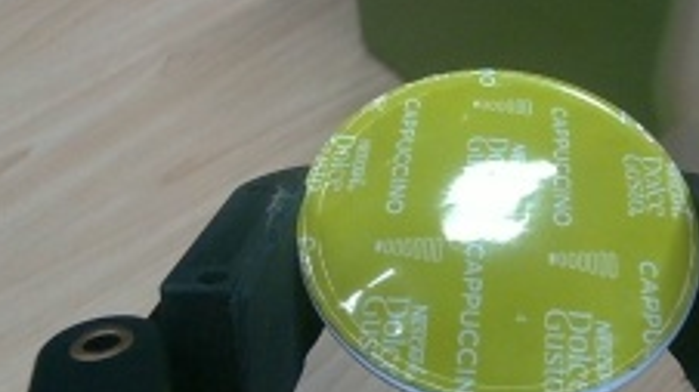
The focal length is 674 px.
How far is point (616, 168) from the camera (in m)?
0.097
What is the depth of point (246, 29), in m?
0.320
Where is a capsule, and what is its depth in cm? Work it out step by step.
Location: (499, 235)
Opposite edges: (298, 241), (697, 241)
Apparent span = 697 - 298 = 399 px
Real span ≈ 5.5 cm
Distance = focal length * real span / apparent span = 674 * 5.5 / 399 = 9.3 cm
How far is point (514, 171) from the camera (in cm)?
9.7
